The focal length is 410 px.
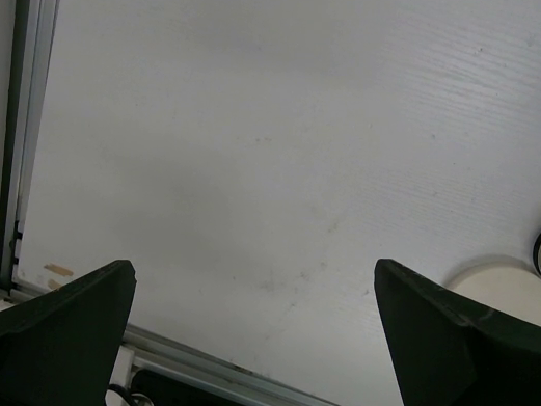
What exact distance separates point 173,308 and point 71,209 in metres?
0.14

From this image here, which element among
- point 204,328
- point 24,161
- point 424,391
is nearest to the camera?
point 424,391

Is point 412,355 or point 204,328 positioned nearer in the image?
point 412,355

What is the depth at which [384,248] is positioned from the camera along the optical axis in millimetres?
338

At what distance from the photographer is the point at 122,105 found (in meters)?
0.35

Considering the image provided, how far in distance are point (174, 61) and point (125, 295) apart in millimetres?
251

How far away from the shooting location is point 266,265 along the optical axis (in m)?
0.36

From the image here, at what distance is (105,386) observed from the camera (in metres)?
0.12

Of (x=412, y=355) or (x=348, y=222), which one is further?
(x=348, y=222)

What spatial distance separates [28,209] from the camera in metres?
0.39

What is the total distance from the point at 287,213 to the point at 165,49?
16.9 cm

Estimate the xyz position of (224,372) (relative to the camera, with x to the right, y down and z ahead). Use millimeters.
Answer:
(-44, 164, 386)

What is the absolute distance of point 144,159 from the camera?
35.9 cm

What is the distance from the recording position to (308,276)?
35.3cm

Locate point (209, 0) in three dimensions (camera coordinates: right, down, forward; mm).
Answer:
(-48, -159, 325)

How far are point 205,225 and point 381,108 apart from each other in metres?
0.18

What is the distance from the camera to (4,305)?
0.41 metres

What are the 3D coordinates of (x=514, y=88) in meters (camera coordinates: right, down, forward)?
(0.179, -0.083, 0.300)

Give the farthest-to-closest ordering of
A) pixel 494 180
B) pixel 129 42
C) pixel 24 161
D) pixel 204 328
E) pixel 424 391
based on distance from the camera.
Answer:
pixel 24 161 → pixel 204 328 → pixel 129 42 → pixel 494 180 → pixel 424 391

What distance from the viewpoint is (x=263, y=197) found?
347 mm

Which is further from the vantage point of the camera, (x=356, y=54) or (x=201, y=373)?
(x=201, y=373)

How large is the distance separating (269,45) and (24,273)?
32.5 cm

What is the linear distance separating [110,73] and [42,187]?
12.9 centimetres
